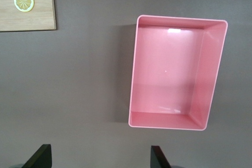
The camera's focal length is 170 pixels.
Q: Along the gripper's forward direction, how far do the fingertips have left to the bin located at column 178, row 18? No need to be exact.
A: 31 cm.
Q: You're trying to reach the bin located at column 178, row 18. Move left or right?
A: Right.
